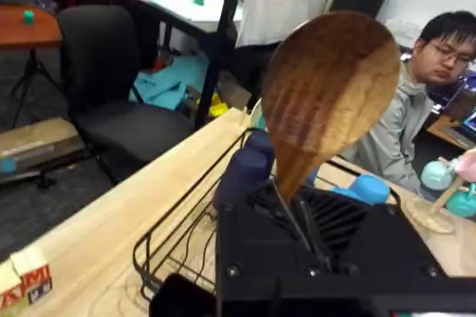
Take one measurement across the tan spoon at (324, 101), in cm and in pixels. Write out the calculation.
Physical size ≈ 6.9 cm
Opposite edges: (277, 49), (358, 139)
Size in the image = √((358 − 277)² + (139 − 49)²) = 121 px
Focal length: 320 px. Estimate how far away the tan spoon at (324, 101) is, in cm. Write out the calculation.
Depth = focal length × physical size / size in the image = 320 × 6.9 / 121 = 18.2 cm
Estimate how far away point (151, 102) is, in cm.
201.4
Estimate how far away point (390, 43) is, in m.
0.174
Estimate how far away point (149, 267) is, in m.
0.421
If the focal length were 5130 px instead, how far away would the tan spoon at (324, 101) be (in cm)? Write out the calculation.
Depth = focal length × physical size / size in the image = 5130 × 6.9 / 121 = 292.5 cm
